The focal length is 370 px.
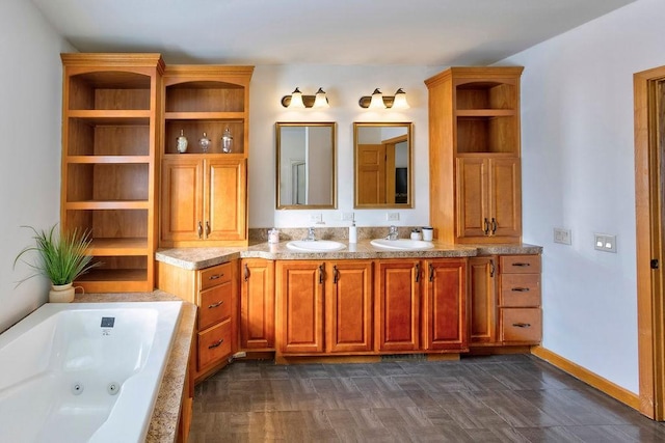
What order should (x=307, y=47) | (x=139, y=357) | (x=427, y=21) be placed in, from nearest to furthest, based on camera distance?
(x=139, y=357), (x=427, y=21), (x=307, y=47)

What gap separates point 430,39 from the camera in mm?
2926

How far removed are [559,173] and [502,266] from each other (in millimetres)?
847

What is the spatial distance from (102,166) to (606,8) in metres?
3.99

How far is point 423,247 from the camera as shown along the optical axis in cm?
311

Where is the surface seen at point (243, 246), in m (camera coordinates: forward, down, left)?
(3.09, 0.21, 0.74)

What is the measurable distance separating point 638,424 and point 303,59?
11.6 ft

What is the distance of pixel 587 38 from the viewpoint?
265cm

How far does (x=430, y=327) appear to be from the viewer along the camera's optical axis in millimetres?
2943

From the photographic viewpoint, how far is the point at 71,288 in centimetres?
257

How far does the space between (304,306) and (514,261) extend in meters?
1.77

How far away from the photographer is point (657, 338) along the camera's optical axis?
7.32ft

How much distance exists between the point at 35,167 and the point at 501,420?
3.28 metres

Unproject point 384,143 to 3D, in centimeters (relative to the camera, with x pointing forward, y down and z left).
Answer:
(356, -75, -50)

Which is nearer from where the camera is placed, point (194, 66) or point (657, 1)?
point (657, 1)

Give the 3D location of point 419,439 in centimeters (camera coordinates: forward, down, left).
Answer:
(203, 119, -47)

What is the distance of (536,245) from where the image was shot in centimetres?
313

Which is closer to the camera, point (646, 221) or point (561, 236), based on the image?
point (646, 221)

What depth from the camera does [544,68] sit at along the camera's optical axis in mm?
3037

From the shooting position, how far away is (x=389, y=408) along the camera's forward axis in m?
2.34

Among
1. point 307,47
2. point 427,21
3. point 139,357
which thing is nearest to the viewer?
point 139,357

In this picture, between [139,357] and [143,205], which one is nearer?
[139,357]

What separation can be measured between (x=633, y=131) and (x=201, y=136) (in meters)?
3.23
